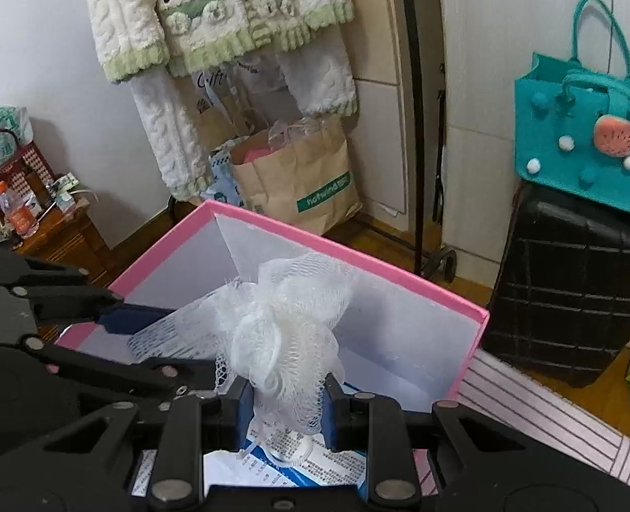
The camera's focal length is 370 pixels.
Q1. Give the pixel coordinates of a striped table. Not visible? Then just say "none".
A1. (567,431)

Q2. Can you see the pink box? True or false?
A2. true

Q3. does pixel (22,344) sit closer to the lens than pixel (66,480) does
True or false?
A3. false

